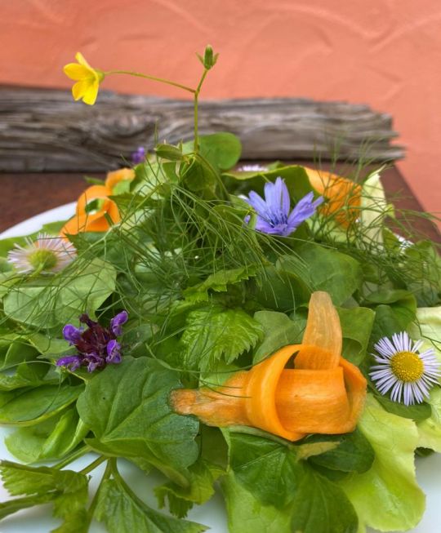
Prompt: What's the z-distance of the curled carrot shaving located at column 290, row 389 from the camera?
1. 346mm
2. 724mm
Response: 1

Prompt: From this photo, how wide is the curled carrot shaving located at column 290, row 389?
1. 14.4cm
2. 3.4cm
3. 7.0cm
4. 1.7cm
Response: 2

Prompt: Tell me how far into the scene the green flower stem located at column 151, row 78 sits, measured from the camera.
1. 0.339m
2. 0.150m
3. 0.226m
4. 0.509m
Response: 1

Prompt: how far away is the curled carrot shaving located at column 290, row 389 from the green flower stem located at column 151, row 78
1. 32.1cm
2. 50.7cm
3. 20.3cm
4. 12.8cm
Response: 4

